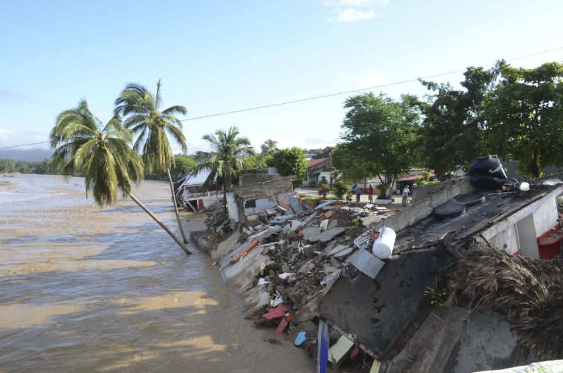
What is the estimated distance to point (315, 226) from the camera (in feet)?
39.7

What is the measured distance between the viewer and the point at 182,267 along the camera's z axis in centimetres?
1427

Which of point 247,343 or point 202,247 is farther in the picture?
point 202,247

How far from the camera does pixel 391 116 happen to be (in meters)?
20.7

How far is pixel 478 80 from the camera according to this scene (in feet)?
48.8

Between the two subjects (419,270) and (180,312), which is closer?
(419,270)

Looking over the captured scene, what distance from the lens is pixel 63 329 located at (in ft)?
27.7

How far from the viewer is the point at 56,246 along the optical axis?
1878 centimetres

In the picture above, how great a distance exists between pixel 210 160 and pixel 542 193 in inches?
807

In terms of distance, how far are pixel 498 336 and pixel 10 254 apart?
22786 mm

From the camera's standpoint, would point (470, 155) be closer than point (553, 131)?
No

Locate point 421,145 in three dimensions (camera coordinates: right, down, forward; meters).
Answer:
(8.11, -2.40, 17.08)

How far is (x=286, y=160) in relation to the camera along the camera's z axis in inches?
1258

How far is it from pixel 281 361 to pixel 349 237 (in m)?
4.66

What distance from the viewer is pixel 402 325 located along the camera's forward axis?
489cm

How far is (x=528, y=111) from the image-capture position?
36.8ft

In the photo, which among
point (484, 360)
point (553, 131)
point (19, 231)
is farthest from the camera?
point (19, 231)

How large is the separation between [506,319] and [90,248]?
2057 centimetres

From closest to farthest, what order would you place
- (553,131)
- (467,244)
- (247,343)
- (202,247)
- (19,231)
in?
1. (467,244)
2. (247,343)
3. (553,131)
4. (202,247)
5. (19,231)

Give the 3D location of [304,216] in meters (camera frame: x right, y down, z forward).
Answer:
(1.13, 1.47, 14.36)

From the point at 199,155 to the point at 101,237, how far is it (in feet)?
30.5

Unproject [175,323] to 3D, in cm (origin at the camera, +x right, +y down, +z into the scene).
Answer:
(-305, 392, 844)

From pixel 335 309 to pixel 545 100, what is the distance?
11.5 metres
